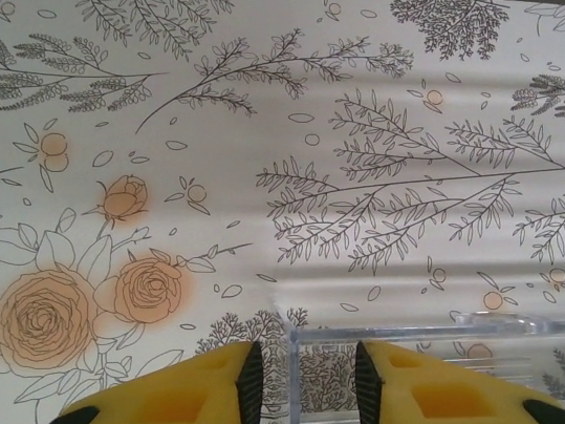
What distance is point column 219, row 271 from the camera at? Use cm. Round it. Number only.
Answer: 17
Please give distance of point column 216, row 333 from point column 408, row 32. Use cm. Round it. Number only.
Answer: 16
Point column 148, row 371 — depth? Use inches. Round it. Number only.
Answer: 6
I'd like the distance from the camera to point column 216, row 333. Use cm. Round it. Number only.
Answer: 17
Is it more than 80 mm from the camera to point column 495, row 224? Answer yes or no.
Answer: Yes
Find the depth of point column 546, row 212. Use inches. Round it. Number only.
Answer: 7
